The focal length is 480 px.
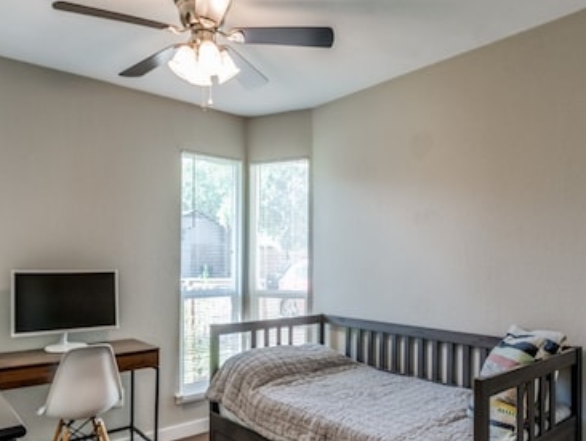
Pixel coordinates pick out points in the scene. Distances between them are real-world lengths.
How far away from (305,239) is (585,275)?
2162mm

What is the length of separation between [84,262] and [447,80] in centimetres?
265

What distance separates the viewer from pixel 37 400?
312 cm

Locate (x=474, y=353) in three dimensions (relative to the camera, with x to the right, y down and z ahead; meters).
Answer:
(1.06, 0.78, 2.70)

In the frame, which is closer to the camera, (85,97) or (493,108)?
(493,108)

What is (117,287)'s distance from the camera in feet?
11.2

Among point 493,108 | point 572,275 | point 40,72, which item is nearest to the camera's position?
point 572,275

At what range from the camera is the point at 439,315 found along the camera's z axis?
9.56 feet

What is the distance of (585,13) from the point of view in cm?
233

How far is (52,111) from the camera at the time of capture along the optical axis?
3325 mm

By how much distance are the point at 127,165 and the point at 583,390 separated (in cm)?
318

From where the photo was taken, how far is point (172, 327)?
373 cm

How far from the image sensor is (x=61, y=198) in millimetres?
3324

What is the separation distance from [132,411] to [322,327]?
1.49 metres

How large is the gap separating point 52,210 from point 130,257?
1.93ft

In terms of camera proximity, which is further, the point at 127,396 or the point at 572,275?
the point at 127,396

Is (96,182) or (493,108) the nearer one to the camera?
(493,108)

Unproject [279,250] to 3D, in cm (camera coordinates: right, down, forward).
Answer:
(-10, 27, 408)

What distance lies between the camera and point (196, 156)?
399 centimetres

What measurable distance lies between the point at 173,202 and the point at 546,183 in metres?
2.61

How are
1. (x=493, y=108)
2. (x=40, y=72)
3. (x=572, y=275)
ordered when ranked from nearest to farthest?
(x=572, y=275) < (x=493, y=108) < (x=40, y=72)

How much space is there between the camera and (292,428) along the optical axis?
2351mm

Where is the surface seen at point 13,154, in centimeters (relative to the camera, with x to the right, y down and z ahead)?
(-171, -39, 317)
